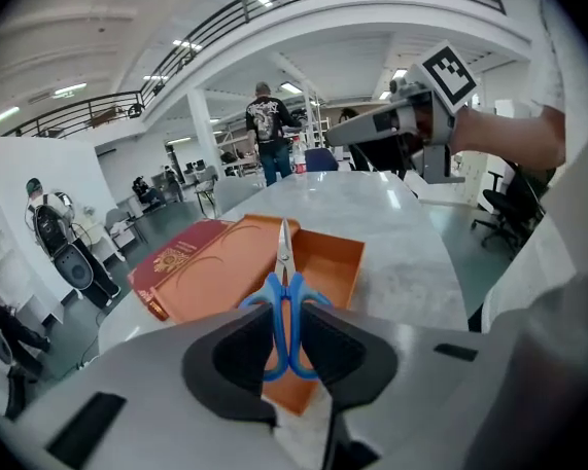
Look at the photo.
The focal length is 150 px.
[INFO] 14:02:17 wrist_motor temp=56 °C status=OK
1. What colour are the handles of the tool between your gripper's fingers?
Light blue
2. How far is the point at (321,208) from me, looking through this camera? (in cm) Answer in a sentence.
The point at (321,208) sits 49.6 cm from the camera.
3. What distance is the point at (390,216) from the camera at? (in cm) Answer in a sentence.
The estimated depth of the point at (390,216) from the camera is 39.7 cm.
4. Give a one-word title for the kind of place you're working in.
Workshop
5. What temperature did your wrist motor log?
56 °C
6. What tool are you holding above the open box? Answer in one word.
Scissors
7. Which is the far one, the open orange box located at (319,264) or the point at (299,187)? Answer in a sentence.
In terms of distance to the camera, between the open orange box located at (319,264) and the point at (299,187) the larger belongs to the point at (299,187).
